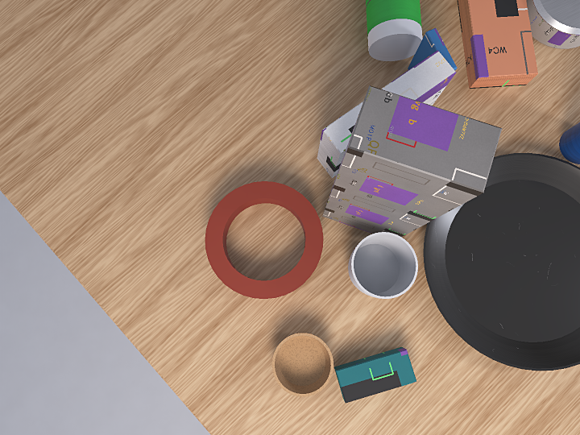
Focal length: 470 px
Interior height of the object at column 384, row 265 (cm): 4.8
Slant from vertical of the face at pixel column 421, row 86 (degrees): 90
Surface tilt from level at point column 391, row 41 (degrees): 90
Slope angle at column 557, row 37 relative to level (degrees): 90
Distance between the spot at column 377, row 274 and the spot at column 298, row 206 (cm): 9.7
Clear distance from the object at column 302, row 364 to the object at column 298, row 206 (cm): 3.5
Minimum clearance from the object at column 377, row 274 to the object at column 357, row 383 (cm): 4.9
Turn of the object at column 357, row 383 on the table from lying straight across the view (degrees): 16
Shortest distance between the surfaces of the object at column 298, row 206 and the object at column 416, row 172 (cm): 0.6
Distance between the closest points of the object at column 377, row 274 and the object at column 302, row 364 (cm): 5.5
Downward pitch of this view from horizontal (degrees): 80
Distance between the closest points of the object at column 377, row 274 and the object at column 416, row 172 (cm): 0.4
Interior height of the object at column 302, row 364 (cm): 1.8
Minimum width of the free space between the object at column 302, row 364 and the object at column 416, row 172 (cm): 10.8
